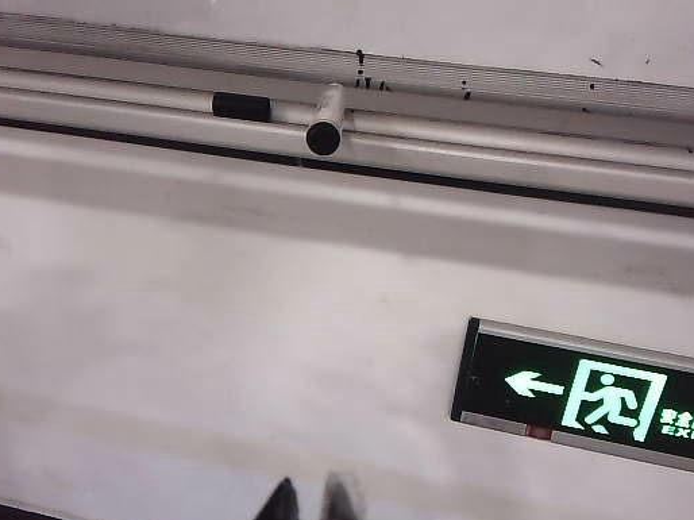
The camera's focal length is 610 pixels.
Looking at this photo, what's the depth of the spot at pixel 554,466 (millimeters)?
475
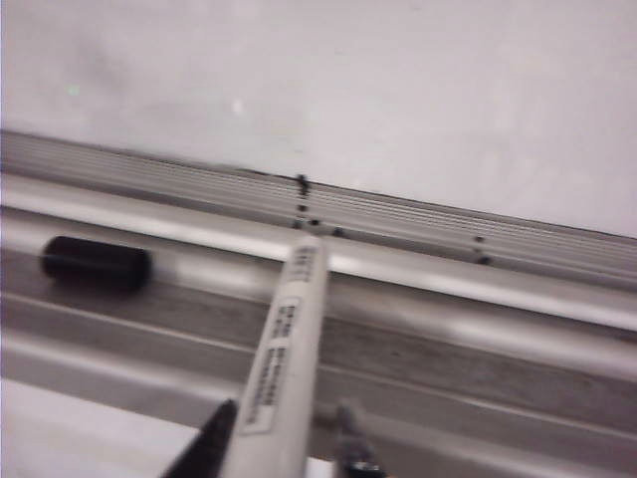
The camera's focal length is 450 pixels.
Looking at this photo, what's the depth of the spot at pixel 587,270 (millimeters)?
150
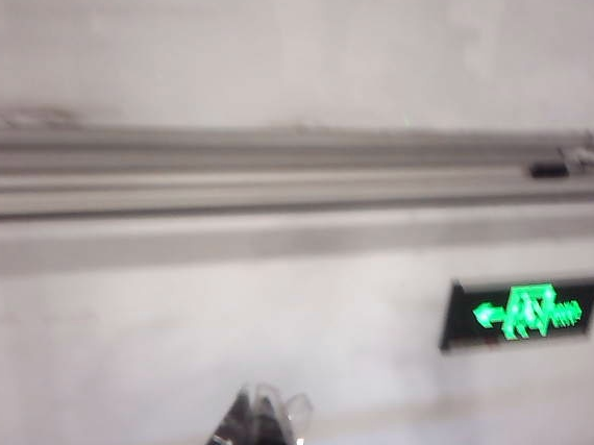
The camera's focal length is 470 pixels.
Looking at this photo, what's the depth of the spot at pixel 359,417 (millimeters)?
576
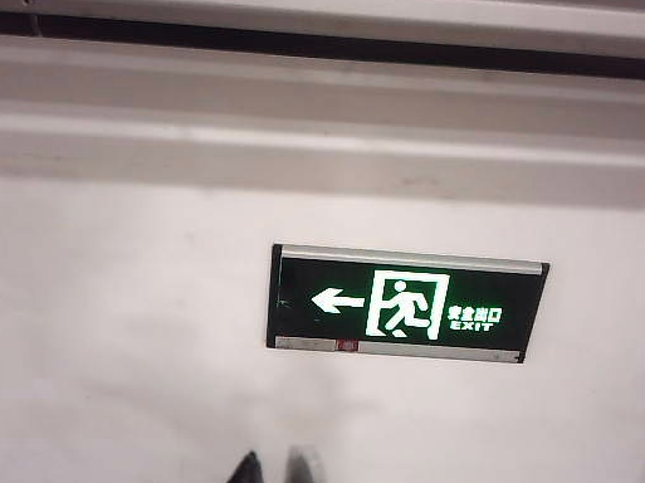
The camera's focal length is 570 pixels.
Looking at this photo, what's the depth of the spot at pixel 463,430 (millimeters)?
763
